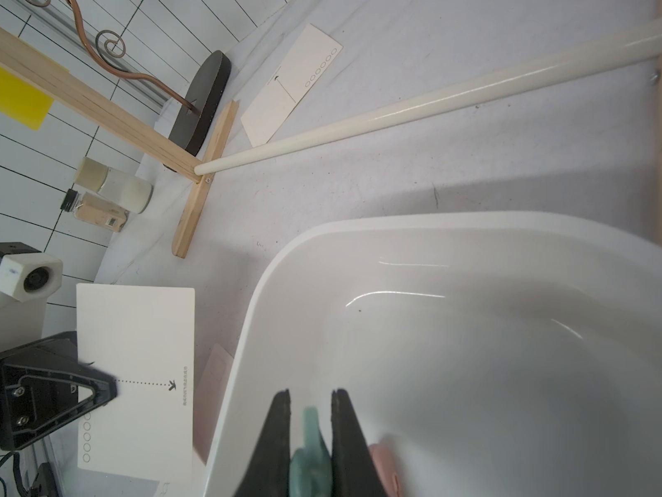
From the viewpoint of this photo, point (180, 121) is 48.8 cm away.
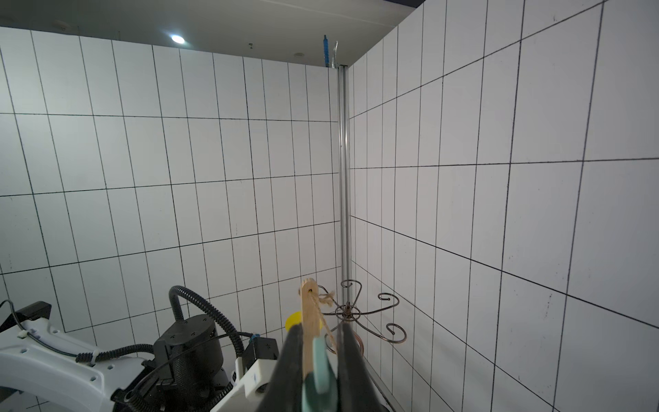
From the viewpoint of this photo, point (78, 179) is 56.3 cm away.
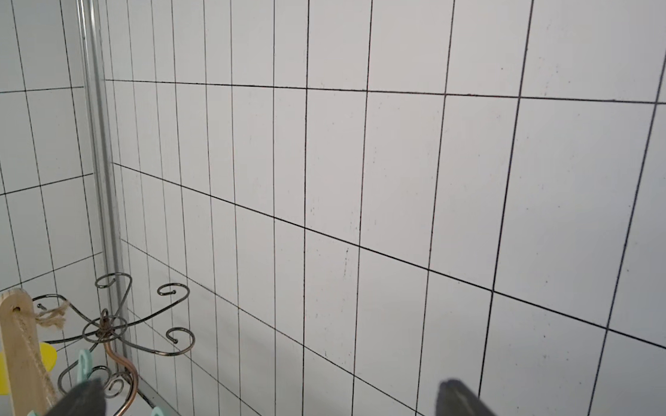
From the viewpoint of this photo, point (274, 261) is 55.6 cm away.
